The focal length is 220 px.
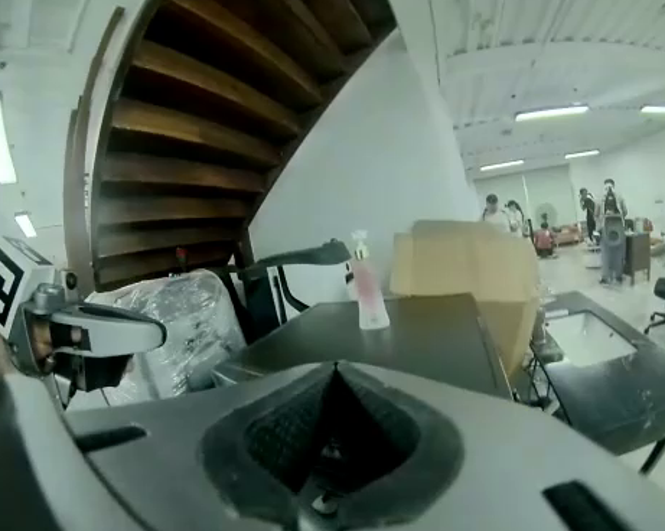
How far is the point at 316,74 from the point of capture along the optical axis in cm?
116.3

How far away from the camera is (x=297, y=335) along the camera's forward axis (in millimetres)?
607

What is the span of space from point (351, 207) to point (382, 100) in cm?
77.7

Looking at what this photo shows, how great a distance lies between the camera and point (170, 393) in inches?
21.75

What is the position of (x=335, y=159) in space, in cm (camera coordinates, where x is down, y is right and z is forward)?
(-75.3, 1.9, 144.4)

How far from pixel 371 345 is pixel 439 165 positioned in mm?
1279

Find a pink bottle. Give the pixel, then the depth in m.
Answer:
(368, 284), 0.536 m

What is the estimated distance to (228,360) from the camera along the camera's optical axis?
1.640 ft

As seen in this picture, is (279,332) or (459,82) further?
(459,82)

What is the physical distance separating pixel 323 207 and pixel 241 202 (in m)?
0.747

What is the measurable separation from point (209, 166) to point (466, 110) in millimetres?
3193

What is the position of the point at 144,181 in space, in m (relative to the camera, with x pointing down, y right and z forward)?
(-0.434, -0.986, 0.889)

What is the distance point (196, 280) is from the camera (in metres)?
0.725

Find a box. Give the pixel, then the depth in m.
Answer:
[466,267], 0.710 m

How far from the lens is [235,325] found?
2.811 ft

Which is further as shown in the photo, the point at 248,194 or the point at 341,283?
the point at 248,194

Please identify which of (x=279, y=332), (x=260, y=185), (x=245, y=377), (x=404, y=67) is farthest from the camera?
(x=260, y=185)

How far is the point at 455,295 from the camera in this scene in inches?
26.25

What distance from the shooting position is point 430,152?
48.49 inches

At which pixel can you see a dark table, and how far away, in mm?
(423,332), 469 mm
